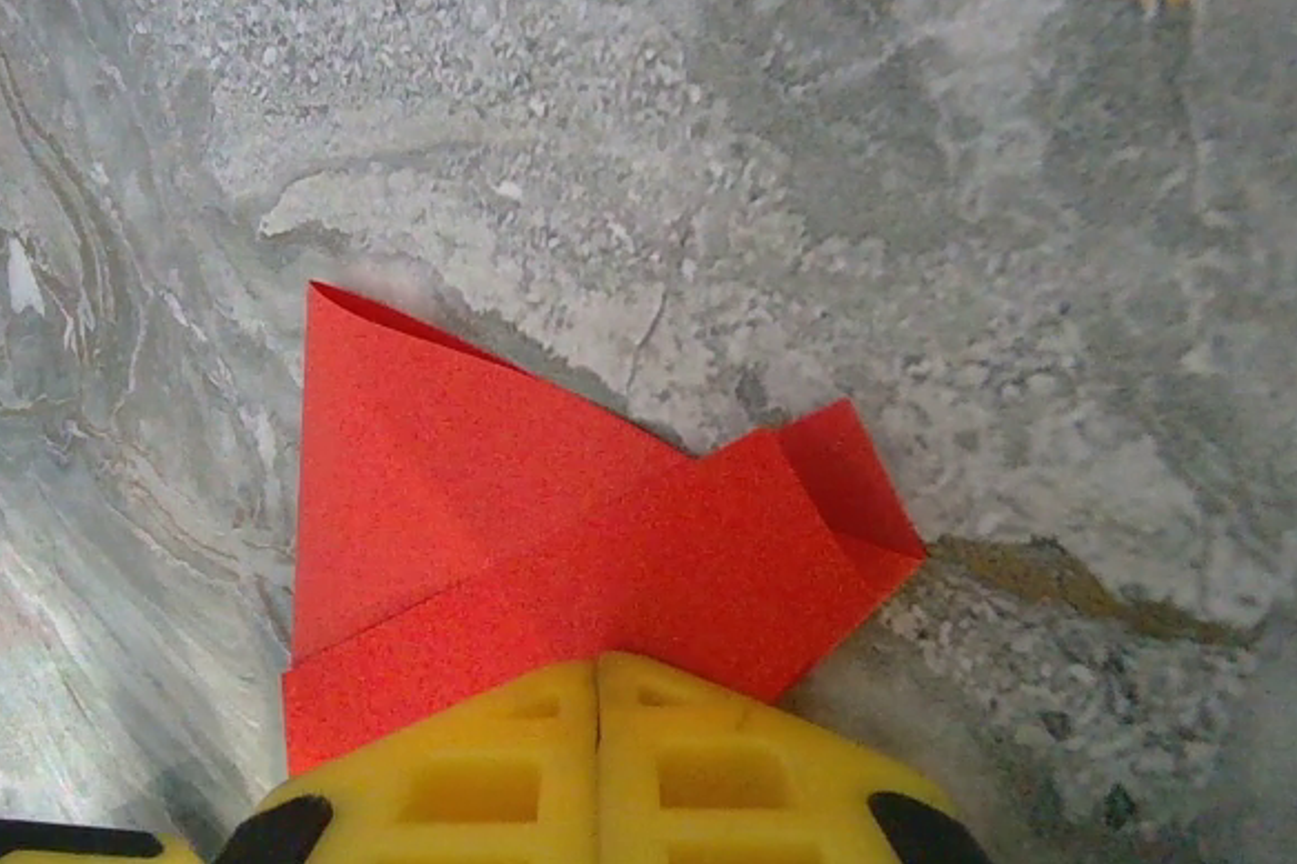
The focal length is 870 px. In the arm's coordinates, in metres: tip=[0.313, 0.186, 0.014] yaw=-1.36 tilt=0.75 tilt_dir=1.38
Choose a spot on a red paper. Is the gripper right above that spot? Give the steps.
Red paper: pixel (496, 531)
Spot straight below the gripper: (615, 691)
Error right in the image ≈ -0.015 m
Error up in the image ≈ 0.016 m
Image right, in the arm's axes = (cos(yaw), sin(yaw)) = (cos(-1.36), sin(-1.36)) = (0.209, -0.978)
Image up, in the arm's axes = (-sin(yaw), cos(yaw)) = (0.978, 0.209)
Move = error right × image right + error up × image up = -0.015 × (0.209, -0.978) + 0.016 × (0.978, 0.209) = (0.013, 0.018) m
Goal = tip + move = (0.313, 0.186) + (0.013, 0.018) = (0.326, 0.204) m
Length of the move = √(0.013² + 0.018²) = 0.022 m
Lined up (within 0.02 m)? 0.022 ≥ 0.02, so no
